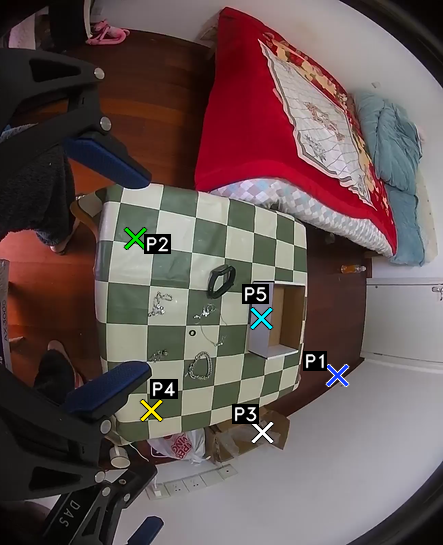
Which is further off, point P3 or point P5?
point P3
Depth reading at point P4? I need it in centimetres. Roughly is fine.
37
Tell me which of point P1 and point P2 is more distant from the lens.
point P1
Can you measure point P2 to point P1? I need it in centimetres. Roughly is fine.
213
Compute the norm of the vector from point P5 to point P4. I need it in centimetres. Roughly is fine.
33
